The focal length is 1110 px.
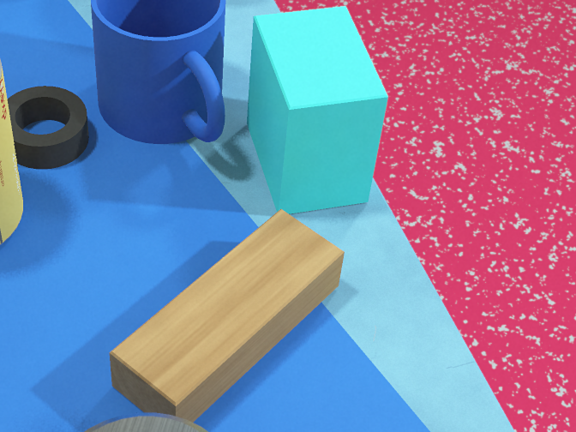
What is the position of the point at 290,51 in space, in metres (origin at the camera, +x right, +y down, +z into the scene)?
(0.001, -0.090, 0.606)

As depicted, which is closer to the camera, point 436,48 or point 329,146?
point 329,146

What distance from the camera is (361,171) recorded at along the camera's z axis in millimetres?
628

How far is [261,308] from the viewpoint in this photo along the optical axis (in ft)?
1.821

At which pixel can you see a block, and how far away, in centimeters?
[226, 320], 54.9 centimeters

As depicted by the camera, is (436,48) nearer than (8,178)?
No

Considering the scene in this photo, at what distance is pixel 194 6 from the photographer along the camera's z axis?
67.7 centimetres

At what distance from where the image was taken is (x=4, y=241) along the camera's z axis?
606 mm

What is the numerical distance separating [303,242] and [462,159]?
1.149 m

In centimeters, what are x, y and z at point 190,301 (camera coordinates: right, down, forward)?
(-4.9, 4.3, 55.5)

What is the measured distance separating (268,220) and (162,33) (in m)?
0.173

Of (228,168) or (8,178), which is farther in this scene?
(228,168)

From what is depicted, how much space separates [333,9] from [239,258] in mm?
160

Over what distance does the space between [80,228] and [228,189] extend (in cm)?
9.0

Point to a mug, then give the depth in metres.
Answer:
(160,69), 0.625 metres

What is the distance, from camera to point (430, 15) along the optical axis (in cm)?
193.1

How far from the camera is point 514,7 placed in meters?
1.965

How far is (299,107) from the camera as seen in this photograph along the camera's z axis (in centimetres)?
57.8

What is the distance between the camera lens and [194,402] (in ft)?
1.741
